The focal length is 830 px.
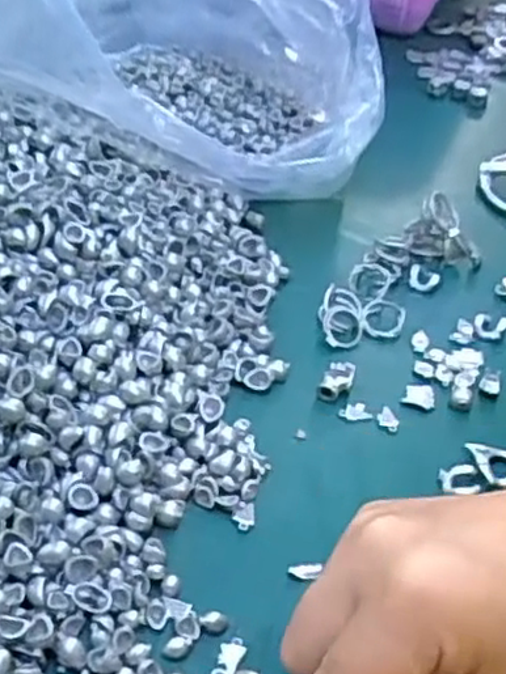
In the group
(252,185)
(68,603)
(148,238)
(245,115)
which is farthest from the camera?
(245,115)

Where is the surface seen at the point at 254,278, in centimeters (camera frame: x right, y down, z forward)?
(0.0, -2.8, 42.5)

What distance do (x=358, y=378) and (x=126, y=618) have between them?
0.158 metres

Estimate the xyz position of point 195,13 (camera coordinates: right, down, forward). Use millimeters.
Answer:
(-38, -207, 573)

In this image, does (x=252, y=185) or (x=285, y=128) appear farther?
(x=285, y=128)

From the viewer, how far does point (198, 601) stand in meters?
0.295

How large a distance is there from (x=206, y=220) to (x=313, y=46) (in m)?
0.149

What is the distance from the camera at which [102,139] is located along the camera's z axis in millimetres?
444

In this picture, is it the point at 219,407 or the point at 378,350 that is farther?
the point at 378,350

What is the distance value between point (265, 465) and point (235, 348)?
0.071 meters

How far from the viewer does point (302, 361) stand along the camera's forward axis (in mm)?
392

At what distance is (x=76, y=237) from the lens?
15.21 inches

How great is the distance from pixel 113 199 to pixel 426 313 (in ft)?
0.534

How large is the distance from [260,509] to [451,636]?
4.66 inches

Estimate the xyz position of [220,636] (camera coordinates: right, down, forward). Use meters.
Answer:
(-0.011, 0.106, 0.285)

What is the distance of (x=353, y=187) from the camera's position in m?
0.497

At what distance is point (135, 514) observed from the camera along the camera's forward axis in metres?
0.311

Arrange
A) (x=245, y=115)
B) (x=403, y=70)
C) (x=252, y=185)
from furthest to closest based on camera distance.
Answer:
(x=403, y=70)
(x=245, y=115)
(x=252, y=185)

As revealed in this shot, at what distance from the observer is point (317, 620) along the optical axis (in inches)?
9.60

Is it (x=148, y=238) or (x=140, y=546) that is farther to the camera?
(x=148, y=238)

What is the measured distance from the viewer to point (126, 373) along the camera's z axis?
0.348 metres

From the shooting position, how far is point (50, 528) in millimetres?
303

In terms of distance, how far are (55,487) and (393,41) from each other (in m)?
0.446
